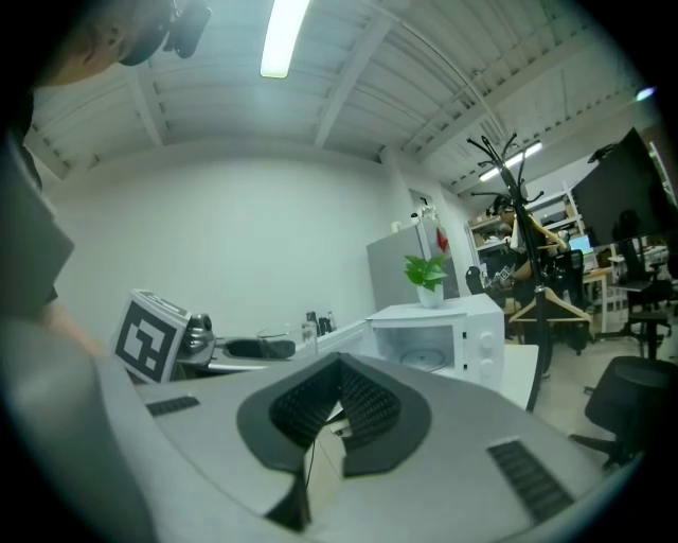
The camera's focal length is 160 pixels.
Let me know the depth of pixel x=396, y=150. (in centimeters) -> 176.3
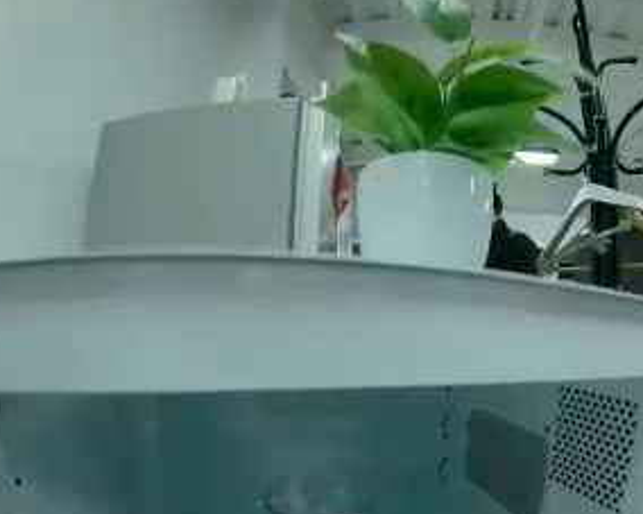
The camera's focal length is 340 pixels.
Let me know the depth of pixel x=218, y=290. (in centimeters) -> 8.9
